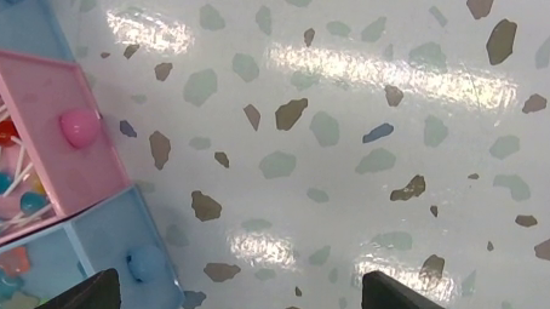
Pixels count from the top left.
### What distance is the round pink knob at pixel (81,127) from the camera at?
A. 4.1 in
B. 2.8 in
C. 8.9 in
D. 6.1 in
C.

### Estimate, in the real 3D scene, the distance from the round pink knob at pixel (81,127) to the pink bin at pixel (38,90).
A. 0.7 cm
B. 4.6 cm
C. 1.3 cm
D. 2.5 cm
D.

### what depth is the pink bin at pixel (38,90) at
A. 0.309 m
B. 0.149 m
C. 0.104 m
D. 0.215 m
D.

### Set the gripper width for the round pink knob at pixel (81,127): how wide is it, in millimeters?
18 mm

